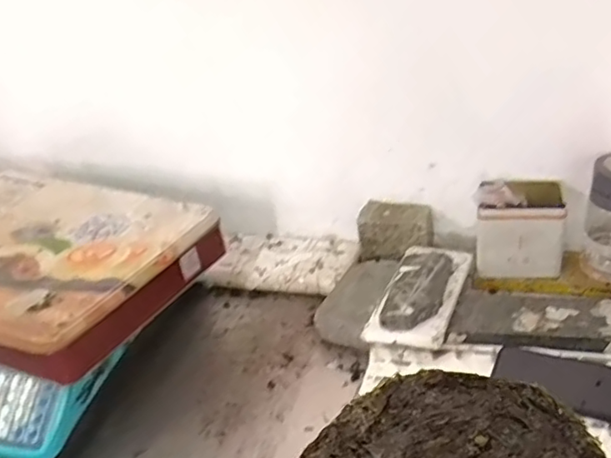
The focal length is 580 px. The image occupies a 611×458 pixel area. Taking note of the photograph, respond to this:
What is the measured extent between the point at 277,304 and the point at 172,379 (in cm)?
18.6

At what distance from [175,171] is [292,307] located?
1.010 ft

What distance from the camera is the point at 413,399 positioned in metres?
0.321

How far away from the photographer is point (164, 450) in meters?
0.672

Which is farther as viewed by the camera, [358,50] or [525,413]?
[358,50]

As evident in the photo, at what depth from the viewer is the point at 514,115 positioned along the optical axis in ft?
2.635

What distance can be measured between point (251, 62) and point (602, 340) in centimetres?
61.8

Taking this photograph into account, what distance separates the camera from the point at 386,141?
86.9cm

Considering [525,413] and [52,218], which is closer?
[525,413]

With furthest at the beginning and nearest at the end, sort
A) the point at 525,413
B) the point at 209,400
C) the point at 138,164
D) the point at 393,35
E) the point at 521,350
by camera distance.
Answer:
the point at 138,164
the point at 393,35
the point at 209,400
the point at 521,350
the point at 525,413

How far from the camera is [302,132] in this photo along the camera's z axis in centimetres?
90.9

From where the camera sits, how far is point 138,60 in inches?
38.40

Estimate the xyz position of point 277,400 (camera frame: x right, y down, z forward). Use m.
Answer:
(-0.031, 0.210, 0.712)

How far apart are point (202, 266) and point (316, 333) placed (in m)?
0.173

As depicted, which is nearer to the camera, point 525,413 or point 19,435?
point 525,413

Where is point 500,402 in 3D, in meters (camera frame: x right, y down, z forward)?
(0.112, 0.100, 0.313)

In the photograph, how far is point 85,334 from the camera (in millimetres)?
636

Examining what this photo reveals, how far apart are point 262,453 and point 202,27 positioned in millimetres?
602

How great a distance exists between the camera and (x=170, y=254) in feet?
2.394

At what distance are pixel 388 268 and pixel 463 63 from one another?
30.4cm

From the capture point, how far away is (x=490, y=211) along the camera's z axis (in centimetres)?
74.6

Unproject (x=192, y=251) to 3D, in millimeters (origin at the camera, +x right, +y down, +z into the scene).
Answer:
(-132, 32, 759)

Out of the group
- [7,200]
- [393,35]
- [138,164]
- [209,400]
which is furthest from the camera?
[138,164]
